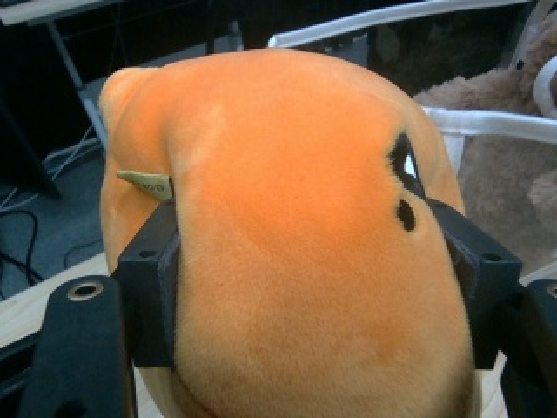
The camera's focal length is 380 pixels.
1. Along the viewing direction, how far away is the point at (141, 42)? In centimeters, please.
165.3
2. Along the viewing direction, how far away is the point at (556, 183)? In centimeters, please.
24.2
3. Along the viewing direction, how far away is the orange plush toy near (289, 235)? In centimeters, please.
7.6
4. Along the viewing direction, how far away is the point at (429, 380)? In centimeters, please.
6.7
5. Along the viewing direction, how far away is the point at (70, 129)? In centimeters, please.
180.9
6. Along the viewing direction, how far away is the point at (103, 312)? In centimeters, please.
6.3
